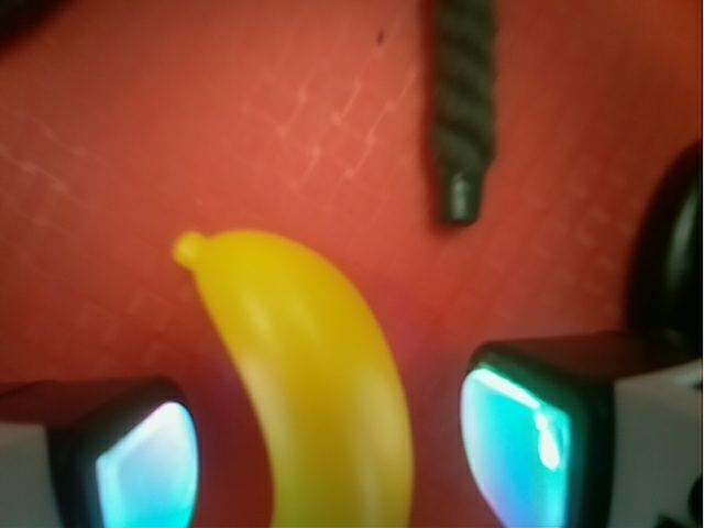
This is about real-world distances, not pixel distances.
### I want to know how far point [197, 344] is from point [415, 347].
The distance separating point [197, 344] and point [415, 347] is roughly 4.4 cm.

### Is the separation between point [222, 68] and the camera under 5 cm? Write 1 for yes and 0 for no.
0

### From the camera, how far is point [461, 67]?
Point [461, 67] has a depth from the camera of 6.4 cm.

